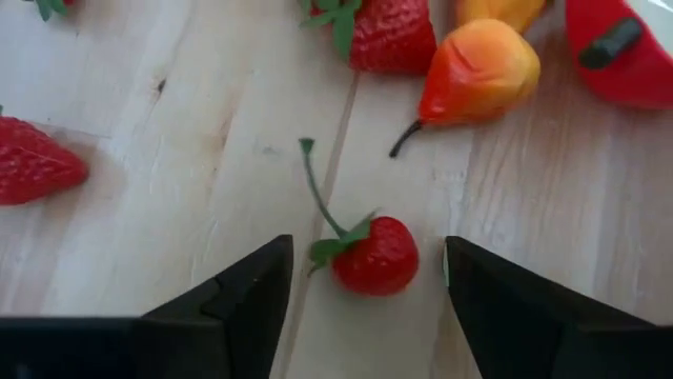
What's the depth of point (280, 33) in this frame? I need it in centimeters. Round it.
Approximately 13 centimeters.
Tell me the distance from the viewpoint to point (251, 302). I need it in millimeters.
Approximately 70 millimeters.
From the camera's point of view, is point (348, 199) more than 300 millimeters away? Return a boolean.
False
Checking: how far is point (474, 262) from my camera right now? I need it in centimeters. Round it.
Approximately 9 centimeters.
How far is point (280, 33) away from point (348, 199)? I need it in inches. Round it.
Approximately 3 inches.
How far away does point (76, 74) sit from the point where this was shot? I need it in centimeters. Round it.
Approximately 14 centimeters.
